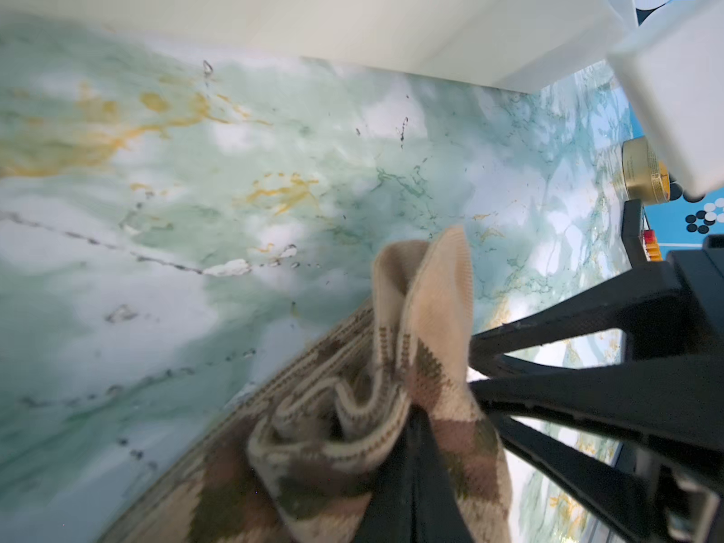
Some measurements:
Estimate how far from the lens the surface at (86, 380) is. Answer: 8 centimetres
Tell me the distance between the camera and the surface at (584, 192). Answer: 27 centimetres
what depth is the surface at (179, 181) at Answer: 9 centimetres
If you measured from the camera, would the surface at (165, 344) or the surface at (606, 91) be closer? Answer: The surface at (165, 344)
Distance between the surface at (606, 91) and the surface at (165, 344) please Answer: 52 centimetres
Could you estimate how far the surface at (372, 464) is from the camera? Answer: 7 centimetres
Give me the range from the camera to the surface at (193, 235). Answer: 9 centimetres
